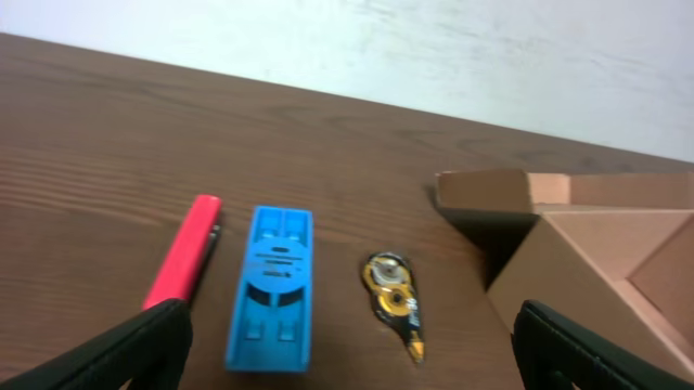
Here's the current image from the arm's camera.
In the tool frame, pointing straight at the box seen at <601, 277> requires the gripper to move down.
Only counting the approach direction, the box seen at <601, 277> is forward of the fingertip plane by 9.7 cm.
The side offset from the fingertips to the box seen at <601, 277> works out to 15.2 cm to the right.
